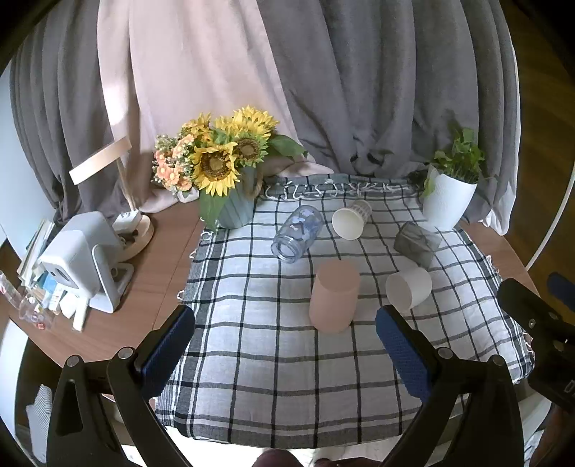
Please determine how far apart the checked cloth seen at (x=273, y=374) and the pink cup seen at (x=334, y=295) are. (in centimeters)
14.9cm.
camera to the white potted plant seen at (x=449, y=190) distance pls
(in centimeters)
40.1cm.
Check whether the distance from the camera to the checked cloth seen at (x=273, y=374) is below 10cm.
No.
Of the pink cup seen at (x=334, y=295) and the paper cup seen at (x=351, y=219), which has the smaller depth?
The pink cup.
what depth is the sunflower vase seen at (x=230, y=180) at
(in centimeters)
35.6cm.
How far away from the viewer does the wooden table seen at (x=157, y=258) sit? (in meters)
0.481m.
